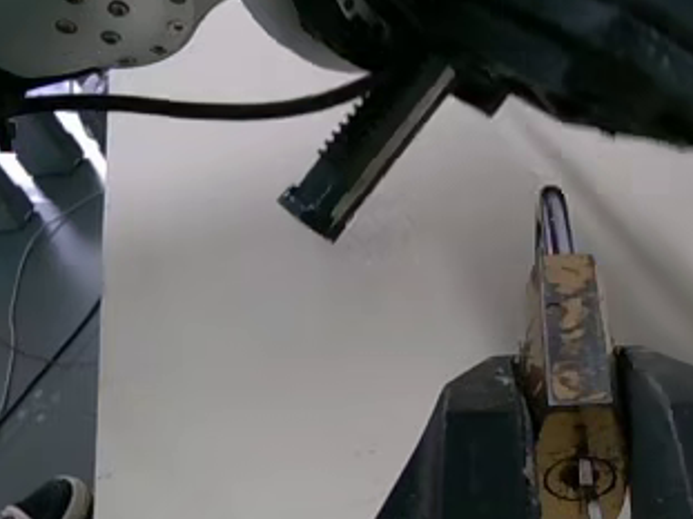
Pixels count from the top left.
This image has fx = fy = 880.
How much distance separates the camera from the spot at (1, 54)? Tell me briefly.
26.1cm from the camera.
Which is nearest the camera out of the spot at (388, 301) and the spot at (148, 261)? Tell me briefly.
the spot at (388, 301)
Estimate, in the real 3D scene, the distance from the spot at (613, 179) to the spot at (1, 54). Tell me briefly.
Roughly 19.2cm in a straight line.
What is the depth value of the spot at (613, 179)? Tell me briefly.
Approximately 29.6cm.
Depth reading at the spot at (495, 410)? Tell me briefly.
Maybe 7.8cm.
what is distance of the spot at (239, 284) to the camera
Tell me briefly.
32.5cm from the camera.
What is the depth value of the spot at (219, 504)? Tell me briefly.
25.7cm from the camera.
